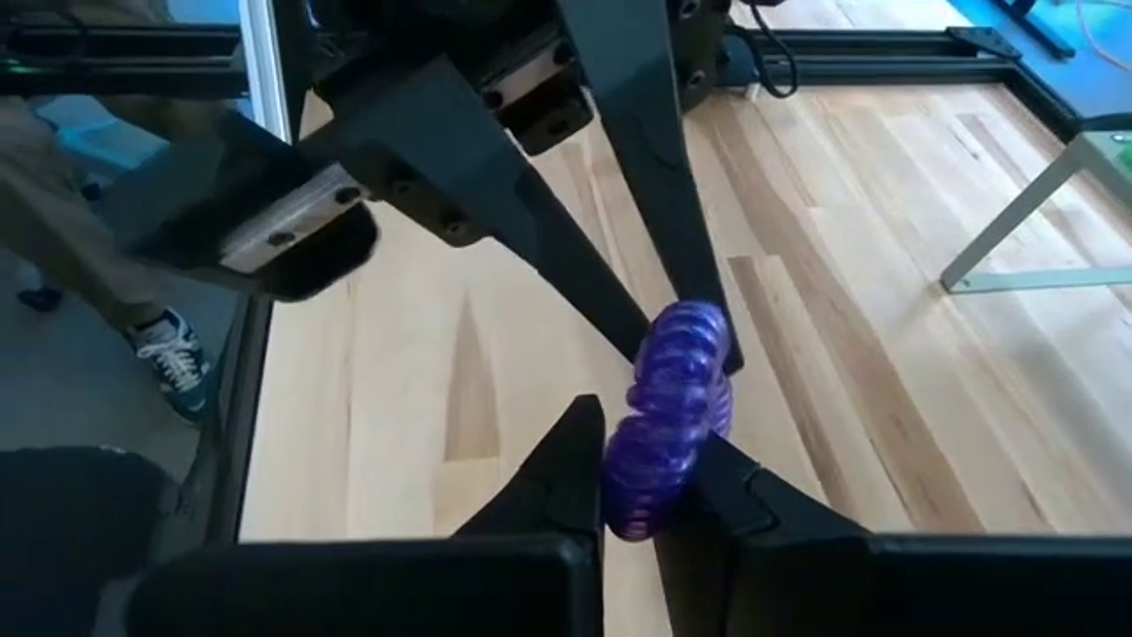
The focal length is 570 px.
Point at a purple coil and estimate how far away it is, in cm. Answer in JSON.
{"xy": [678, 397], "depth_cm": 8.7}
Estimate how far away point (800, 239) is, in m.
0.443
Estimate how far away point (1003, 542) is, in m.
0.036
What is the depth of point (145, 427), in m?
1.111
